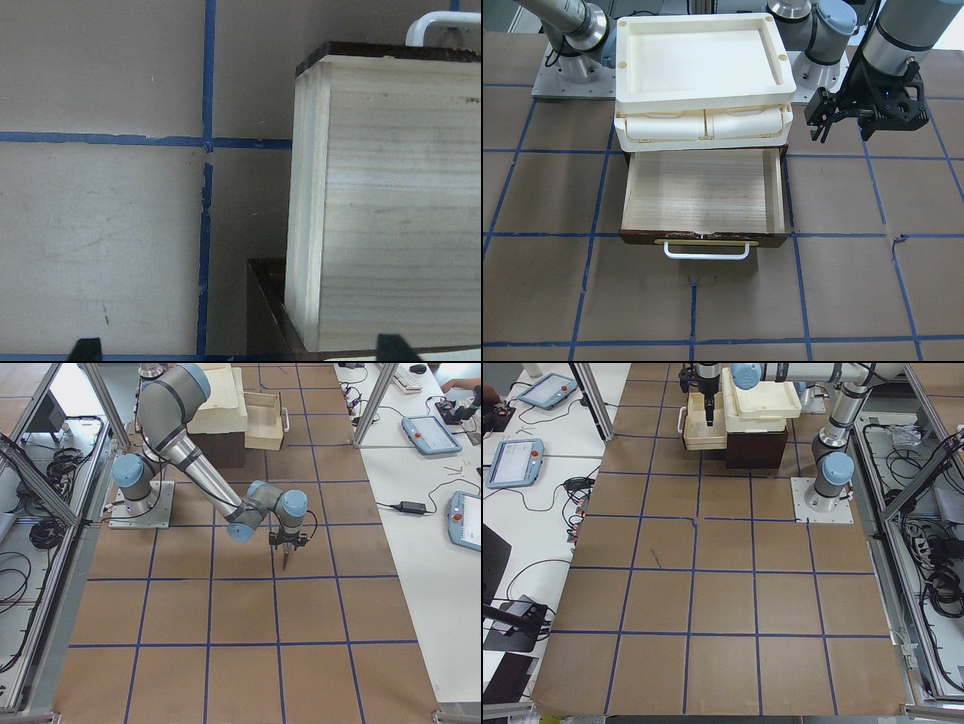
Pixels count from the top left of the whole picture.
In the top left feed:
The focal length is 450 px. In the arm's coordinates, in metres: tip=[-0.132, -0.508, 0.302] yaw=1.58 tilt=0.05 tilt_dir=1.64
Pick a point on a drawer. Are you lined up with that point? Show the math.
Drawer: at (401, 196)
Going straight down, the gripper lands at: (200, 210)
Offset right in the image ≈ 0.156 m
Offset up in the image ≈ 0.025 m
Image right, in the arm's axes = (cos(yaw), sin(yaw)) = (cos(1.58), sin(1.58)) = (-0.009, 1.000)
Image up, in the arm's axes = (-sin(yaw), cos(yaw)) = (-1.000, -0.009)
Move = offset right × image right + offset up × image up = 0.156 × (-0.009, 1.000) + 0.025 × (-1.000, -0.009) = (-0.026, 0.156) m
New position = tip + move = (-0.132, -0.508) + (-0.026, 0.156) = (-0.158, -0.352) m
Distance to move = √((-0.026)² + 0.156²) = 0.158 m
Lined up (within 0.02 m)? 0.158 ≥ 0.02, so no
